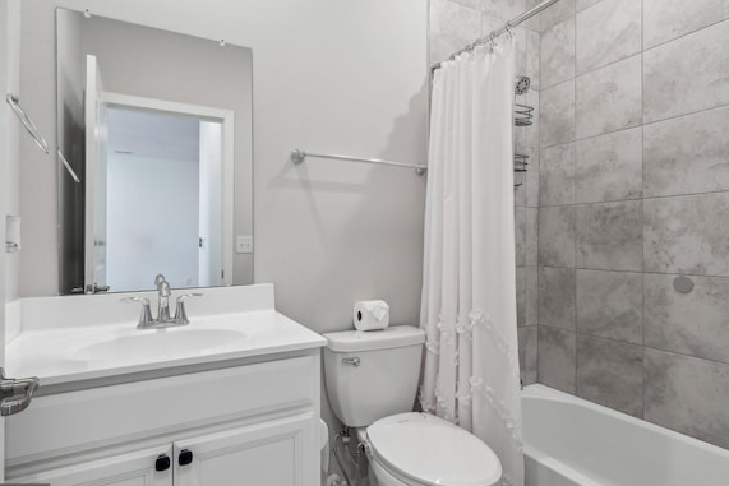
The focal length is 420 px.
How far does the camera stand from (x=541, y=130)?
2.33 metres

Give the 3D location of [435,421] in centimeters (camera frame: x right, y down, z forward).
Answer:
(28, 69, 161)

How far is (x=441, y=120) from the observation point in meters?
1.82

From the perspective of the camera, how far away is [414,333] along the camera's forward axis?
1.77 m

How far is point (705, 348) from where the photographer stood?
1.64 meters

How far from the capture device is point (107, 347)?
48.4 inches

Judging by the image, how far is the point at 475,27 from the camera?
6.95ft

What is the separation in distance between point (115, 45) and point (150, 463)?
4.29ft

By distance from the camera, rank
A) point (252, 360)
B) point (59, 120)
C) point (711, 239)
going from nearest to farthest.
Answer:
point (252, 360) < point (59, 120) < point (711, 239)

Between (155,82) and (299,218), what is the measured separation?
2.32 feet

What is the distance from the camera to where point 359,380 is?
5.38ft

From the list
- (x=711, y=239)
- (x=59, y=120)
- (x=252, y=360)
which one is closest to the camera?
(x=252, y=360)

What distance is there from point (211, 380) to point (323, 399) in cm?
77

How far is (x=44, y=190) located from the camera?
1325 mm

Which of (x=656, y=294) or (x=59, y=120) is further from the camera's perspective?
(x=656, y=294)

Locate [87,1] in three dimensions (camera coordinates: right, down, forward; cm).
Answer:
(-91, -79, 137)

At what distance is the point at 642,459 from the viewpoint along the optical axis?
1.74 meters

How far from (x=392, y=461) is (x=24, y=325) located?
120cm

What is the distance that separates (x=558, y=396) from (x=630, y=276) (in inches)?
27.8

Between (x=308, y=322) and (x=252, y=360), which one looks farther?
(x=308, y=322)

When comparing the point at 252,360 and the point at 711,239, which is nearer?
the point at 252,360

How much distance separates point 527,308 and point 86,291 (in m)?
2.05

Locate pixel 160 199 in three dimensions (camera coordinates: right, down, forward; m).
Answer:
(-0.73, -0.15, 1.49)
